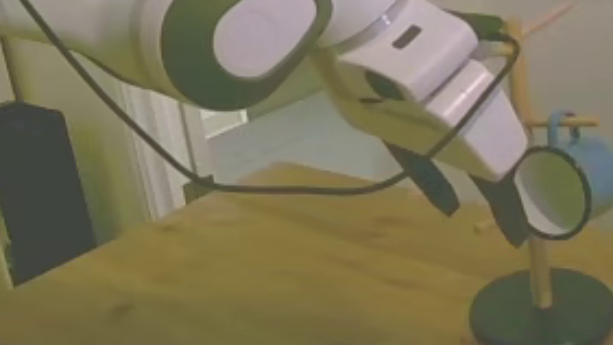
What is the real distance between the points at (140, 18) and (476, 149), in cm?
22.3
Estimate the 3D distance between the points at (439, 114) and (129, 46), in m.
0.20
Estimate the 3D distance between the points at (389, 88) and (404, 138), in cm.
9.8
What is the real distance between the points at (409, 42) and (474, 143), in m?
0.08
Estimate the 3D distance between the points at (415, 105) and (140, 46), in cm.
17.4
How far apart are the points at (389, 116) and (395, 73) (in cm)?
9.6
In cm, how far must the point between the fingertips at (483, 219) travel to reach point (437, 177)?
5.2
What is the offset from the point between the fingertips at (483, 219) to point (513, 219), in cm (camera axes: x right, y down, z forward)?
1.8, -0.9, -5.1
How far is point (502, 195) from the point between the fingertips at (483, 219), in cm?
7.4
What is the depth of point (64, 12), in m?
0.56
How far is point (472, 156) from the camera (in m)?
0.56
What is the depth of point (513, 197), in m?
0.64
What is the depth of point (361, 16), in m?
0.56
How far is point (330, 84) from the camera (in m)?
0.59
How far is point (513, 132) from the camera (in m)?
0.57
